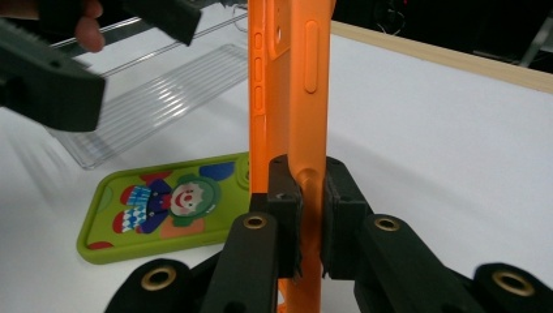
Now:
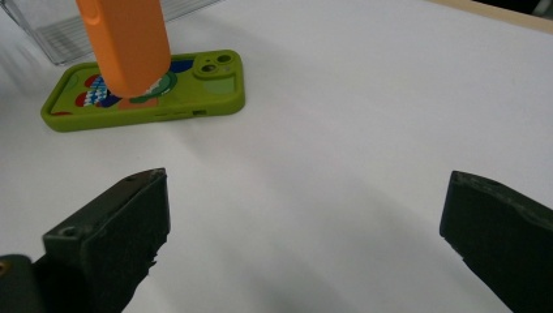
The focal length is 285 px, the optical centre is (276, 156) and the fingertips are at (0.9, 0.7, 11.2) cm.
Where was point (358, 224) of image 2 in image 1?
out of view
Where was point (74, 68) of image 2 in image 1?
[107, 179]
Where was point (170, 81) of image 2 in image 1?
[213, 193]
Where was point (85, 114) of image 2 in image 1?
[125, 246]
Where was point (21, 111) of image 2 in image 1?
[46, 227]
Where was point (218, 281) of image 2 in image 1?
out of view
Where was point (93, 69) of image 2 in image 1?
[127, 179]
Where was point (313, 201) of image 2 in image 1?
out of view
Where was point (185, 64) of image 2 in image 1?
[225, 168]
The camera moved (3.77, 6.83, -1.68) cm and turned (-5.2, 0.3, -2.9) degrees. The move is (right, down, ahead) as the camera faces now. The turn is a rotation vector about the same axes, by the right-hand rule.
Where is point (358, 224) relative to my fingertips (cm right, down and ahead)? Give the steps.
In image 1: out of view, so can't triangulate
Estimated depth ≈ 16.0 cm
Right of the camera = (x − centre x) × depth / focal length = (358 − 276) × 16.0 / 285 = 4.6 cm
Down from the camera = (y − centre y) × depth / focal length = (224 − 156) × 16.0 / 285 = 3.8 cm
From the fingertips = (right, down, depth) − fingertips = (4.6, 3.8, 16.0) − (0.9, 0.7, 11.2) = (3.7, 3.1, 4.8) cm
Between the fingers? no
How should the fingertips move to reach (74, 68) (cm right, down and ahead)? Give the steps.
In image 1: (107, 179)
Lens distortion: small
Corrected for the turn = (107, 179) rotated by (5.2, -0.3, 2.9) degrees = (105, 145)
Parallax in y = 145 − 68 = 77 px
Pixels from centre = 145 − 156 = -11 px
Depth = (focal length × move down − pixels from centre × move ahead) / parallax = (285 × 6.83 − (-11) × (-1.68)) / 77 = (1946.55 − 18.48) / 77 = 1928.07 / 77 = 25.0 cm
Right of the camera ≈ -17.9 cm
Down from the camera ≈ -7.9 cm
From the fingertips = (right, down, depth) − fingertips = (-17.9, -7.9, 25.0) − (0.9, 0.7, 11.2) = (-18.8, -8.6, 13.8) cm
Between the fingers? no
